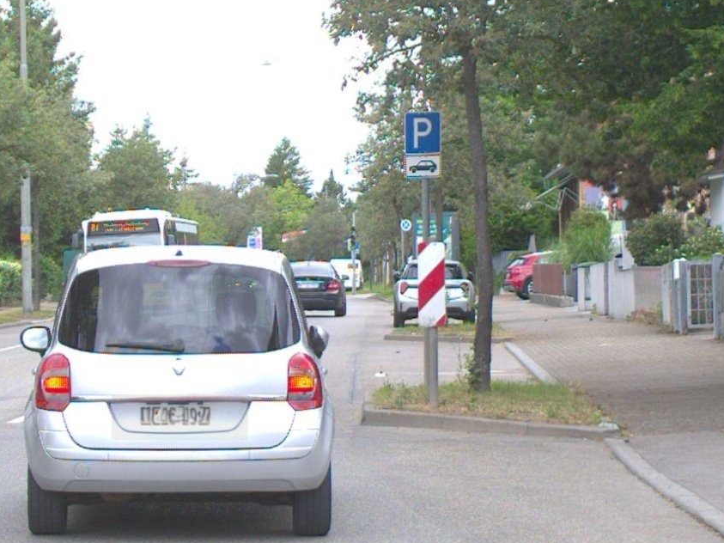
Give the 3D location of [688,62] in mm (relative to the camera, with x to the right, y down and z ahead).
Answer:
(3259, -2073, 29663)

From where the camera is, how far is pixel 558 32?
86.3 feet

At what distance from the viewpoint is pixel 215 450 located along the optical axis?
14.9 m

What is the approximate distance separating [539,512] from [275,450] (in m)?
3.40

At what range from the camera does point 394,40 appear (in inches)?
1023

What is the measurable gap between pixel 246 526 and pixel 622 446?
24.4ft

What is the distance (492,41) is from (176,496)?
12466 mm

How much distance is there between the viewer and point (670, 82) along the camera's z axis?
30115 millimetres

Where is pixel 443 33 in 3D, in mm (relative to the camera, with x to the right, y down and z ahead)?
(718, -2090, 26057)

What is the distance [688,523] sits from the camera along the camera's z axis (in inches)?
678

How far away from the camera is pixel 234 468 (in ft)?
48.9

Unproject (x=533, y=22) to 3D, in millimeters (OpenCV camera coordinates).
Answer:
(1556, -2245, 26875)

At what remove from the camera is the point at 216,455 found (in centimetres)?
1490

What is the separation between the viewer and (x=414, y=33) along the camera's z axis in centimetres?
2746

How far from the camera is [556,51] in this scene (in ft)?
88.4
